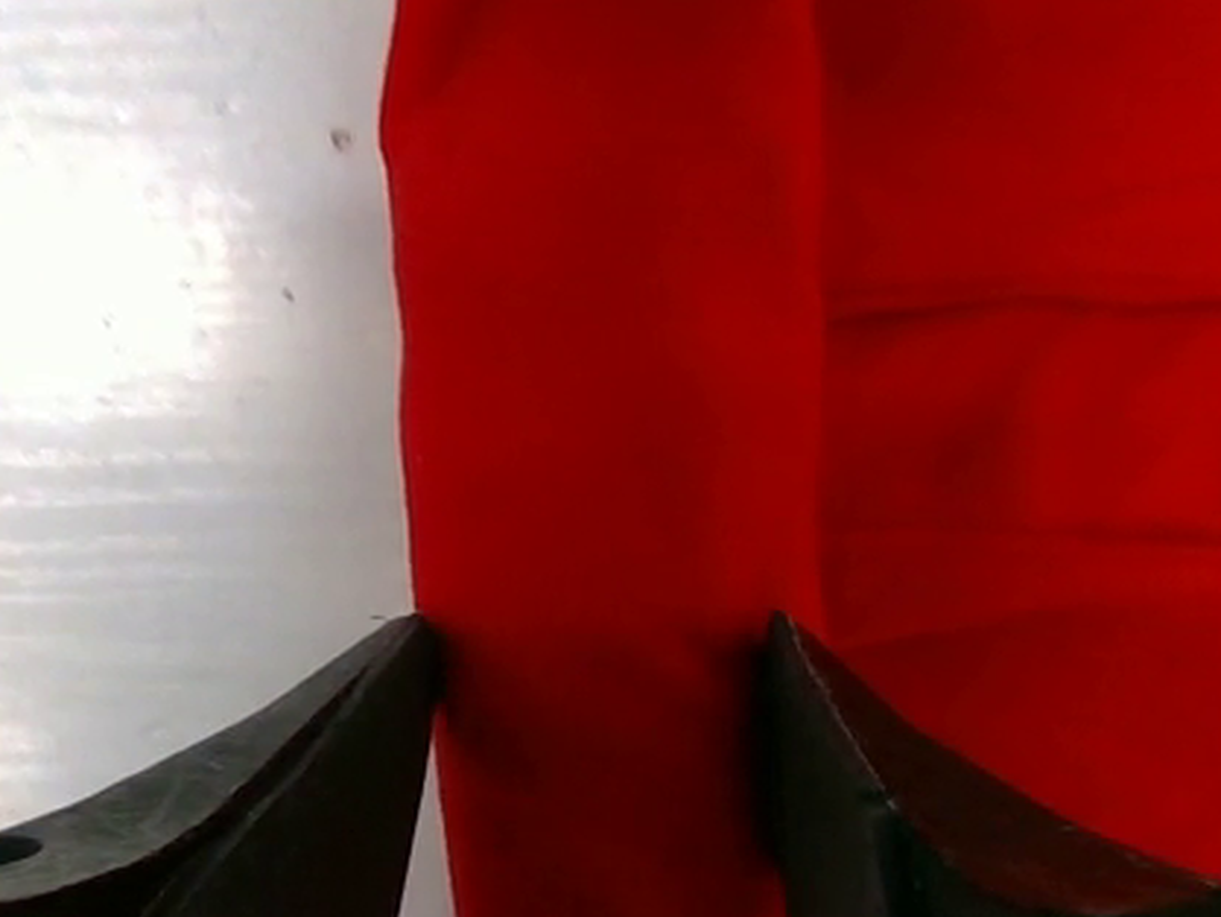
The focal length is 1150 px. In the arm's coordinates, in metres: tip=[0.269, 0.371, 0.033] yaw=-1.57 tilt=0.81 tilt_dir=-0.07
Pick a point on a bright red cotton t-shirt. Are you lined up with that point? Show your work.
Bright red cotton t-shirt: at (1137, 401)
Spot straight below the gripper: (593, 653)
Gap right in the image ≈ 0.080 m
Gap up in the image ≈ 0.033 m
Image right, in the arm's axes = (cos(yaw), sin(yaw)) = (cos(-1.57), sin(-1.57)) = (0.001, -1.000)
Image up, in the arm's axes = (-sin(yaw), cos(yaw)) = (1.000, 0.001)
Move = gap right × image right + gap up × image up = 0.080 × (0.001, -1.000) + 0.033 × (1.000, 0.001) = (0.033, -0.080) m
Goal = tip + move = (0.269, 0.371) + (0.033, -0.080) = (0.302, 0.291) m
Distance to move = √(0.033² + (-0.080)²) = 0.087 m
Lined up (within 0.02 m)? 0.087 ≥ 0.02, so no
